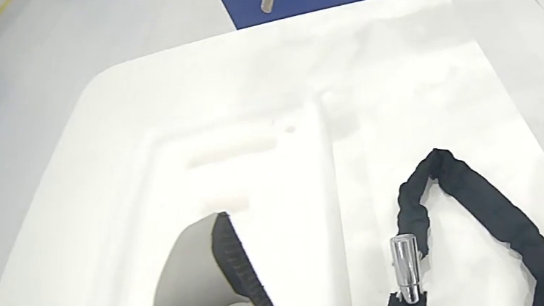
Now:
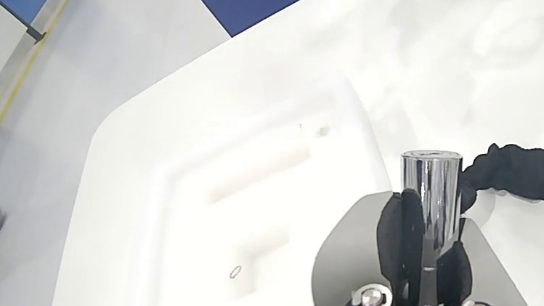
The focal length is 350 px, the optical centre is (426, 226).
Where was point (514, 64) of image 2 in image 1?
[448, 113]
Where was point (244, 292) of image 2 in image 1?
hidden
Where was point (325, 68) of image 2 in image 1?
[307, 80]
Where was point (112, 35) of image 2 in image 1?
out of view
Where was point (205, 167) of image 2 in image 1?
[189, 137]
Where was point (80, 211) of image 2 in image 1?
[65, 149]
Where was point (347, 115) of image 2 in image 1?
[312, 124]
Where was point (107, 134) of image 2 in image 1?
[102, 87]
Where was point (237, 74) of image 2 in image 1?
[232, 65]
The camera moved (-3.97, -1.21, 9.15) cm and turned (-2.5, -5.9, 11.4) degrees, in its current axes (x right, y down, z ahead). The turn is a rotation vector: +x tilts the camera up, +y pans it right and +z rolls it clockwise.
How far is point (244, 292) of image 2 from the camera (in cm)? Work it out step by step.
In image 1: hidden, so can't triangulate
Estimated depth ≈ 23.8 cm
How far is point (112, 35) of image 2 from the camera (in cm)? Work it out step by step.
In image 1: out of view, so can't triangulate
Estimated depth ≈ 249.6 cm
